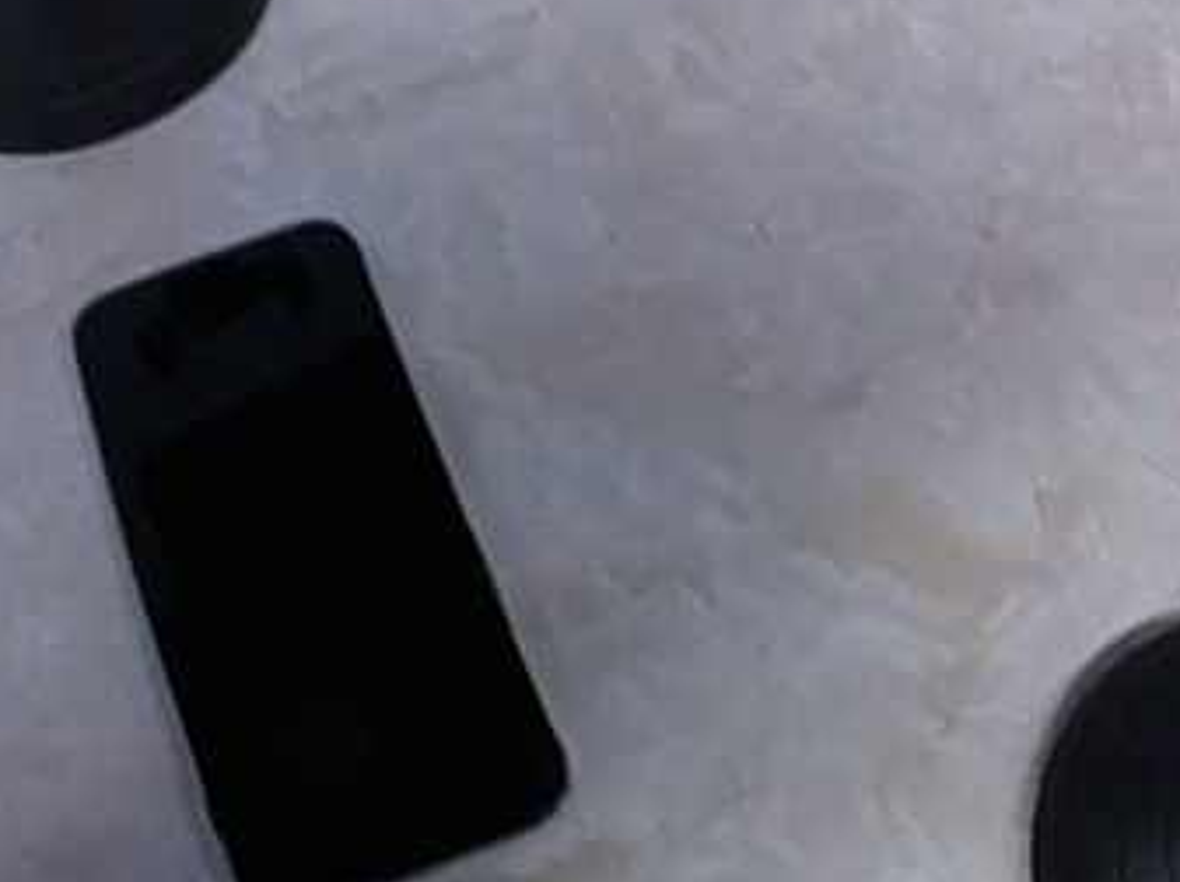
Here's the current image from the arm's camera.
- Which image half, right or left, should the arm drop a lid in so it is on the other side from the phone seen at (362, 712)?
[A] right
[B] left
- [A] right
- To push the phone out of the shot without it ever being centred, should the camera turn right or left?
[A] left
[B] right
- [B] right
